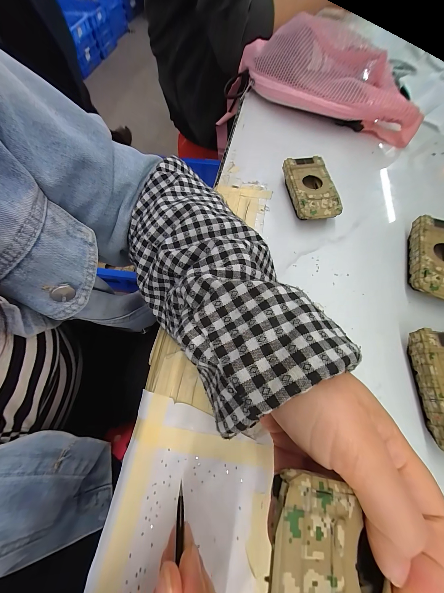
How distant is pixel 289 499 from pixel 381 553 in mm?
46

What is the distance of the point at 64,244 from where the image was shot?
0.165 metres

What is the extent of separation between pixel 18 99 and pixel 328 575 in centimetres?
28.3

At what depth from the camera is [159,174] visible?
0.655ft

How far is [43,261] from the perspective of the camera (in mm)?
151

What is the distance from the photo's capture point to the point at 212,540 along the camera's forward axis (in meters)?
0.150

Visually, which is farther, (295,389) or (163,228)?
(163,228)

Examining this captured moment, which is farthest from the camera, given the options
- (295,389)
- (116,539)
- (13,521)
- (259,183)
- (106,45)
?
(106,45)

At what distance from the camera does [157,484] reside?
16.2 cm

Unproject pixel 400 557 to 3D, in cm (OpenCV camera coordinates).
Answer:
(6.6, 9.6, 7.9)

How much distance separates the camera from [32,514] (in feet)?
0.624

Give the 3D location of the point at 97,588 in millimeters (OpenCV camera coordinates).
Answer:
(-80, 187, 138)

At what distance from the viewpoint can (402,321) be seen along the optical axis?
215 mm

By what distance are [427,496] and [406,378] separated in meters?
0.120

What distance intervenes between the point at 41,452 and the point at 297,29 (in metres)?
0.620

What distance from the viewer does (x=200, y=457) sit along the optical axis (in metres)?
0.169

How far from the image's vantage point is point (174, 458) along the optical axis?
0.168 m

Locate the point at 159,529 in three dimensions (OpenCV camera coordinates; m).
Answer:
(-0.044, 0.165, 0.153)

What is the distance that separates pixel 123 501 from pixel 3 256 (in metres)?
0.190

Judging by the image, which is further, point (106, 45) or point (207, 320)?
point (106, 45)

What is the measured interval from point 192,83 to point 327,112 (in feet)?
1.315

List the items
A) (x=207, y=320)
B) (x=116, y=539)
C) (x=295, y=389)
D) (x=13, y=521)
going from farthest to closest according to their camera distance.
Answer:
(x=13, y=521) > (x=116, y=539) > (x=207, y=320) > (x=295, y=389)

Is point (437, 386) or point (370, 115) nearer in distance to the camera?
point (437, 386)
